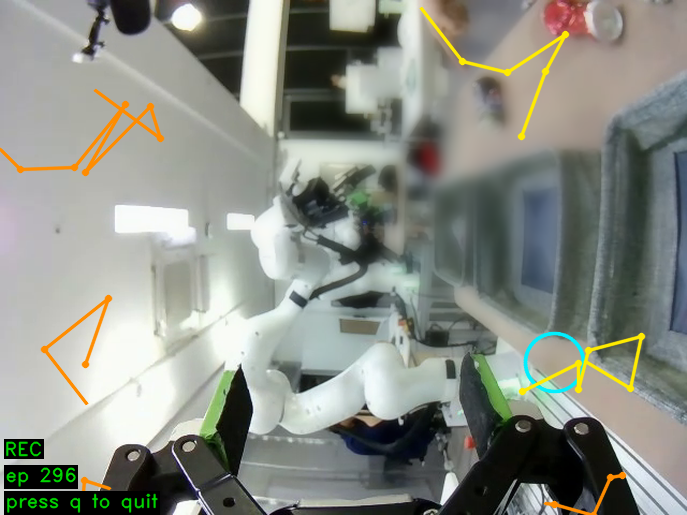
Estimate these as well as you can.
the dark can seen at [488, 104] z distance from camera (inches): 27.6
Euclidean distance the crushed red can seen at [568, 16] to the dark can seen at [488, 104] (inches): 14.3
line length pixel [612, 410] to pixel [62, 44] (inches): 97.8
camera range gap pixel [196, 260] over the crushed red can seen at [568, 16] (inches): 118.7
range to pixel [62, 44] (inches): 57.1
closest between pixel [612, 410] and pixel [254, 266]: pixel [612, 410]
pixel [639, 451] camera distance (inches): 11.0
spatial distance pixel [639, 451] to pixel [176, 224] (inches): 125.2
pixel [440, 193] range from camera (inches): 38.1
